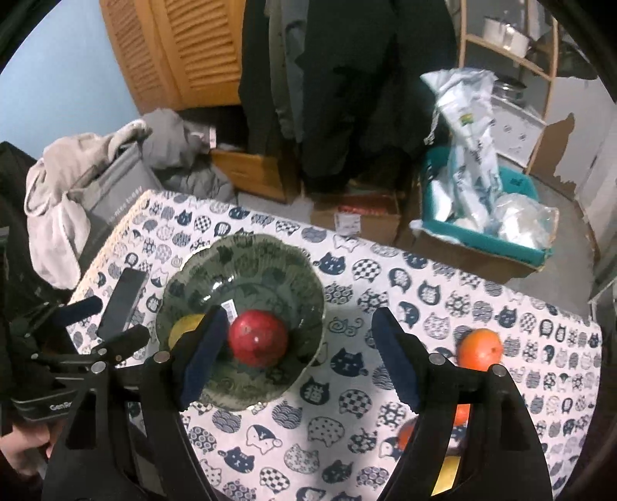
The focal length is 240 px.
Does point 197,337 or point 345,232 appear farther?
point 345,232

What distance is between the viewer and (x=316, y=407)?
9.17 inches

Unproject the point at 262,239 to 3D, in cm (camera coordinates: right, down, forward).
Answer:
(-5.8, -1.6, 38.4)

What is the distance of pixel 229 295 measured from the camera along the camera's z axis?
35.9 centimetres

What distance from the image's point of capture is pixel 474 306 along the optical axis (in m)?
0.272

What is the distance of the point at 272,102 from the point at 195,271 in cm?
42.0

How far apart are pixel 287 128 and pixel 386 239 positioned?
0.440 meters

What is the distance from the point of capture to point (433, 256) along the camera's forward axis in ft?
1.543

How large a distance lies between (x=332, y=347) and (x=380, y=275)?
117mm

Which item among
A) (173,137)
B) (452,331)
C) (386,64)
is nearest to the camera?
(452,331)

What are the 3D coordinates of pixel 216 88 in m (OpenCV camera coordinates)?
(-0.261, -0.512, 0.598)

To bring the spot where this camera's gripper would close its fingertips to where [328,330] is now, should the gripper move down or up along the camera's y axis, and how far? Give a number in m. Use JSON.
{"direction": "down", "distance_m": 0.069}

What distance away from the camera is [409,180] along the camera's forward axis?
654 mm

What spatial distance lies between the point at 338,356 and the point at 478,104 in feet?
1.849

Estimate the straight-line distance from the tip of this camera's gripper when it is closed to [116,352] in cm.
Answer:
12.9

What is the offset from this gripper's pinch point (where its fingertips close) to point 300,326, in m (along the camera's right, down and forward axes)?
(0.001, 0.068, 0.180)

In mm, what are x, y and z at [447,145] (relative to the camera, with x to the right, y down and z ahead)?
(399, -279, 501)

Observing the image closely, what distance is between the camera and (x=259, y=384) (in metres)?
0.276

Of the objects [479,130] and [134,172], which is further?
[134,172]

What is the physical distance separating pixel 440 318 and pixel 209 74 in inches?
33.53

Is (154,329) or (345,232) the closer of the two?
(154,329)

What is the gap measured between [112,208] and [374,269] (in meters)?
0.597

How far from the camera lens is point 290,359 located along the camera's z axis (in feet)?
0.939

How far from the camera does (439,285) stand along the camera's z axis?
299 millimetres

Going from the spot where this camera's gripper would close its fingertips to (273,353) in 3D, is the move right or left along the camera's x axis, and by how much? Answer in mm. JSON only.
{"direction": "left", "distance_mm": 31}

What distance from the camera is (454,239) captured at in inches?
15.84

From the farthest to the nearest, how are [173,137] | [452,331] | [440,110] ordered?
[173,137], [440,110], [452,331]
